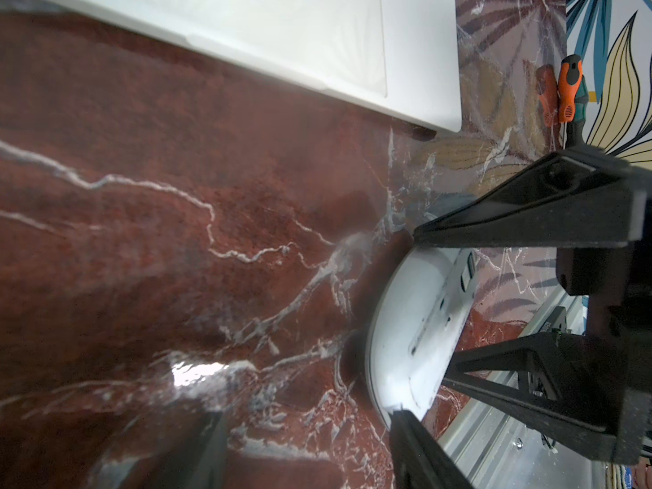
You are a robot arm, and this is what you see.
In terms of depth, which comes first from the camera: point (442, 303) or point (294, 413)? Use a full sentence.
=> Comparing how far point (442, 303) and point (294, 413) are from the camera, the nearer is point (294, 413).
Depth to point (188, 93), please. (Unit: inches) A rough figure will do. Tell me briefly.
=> Judging by eye, point (188, 93) is 4 inches from the camera.
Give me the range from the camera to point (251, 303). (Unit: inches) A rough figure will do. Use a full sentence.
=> In this image, the depth of point (251, 303) is roughly 4 inches.
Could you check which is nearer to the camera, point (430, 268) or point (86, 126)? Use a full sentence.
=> Comparing how far point (430, 268) and point (86, 126) are from the camera, the nearer is point (86, 126).
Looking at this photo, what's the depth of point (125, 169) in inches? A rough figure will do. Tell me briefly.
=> Point (125, 169) has a depth from the camera of 3 inches.
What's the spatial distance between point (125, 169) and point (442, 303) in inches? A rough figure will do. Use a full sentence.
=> Measured in 3D, the distance from point (125, 169) to point (442, 303) is 5 inches.
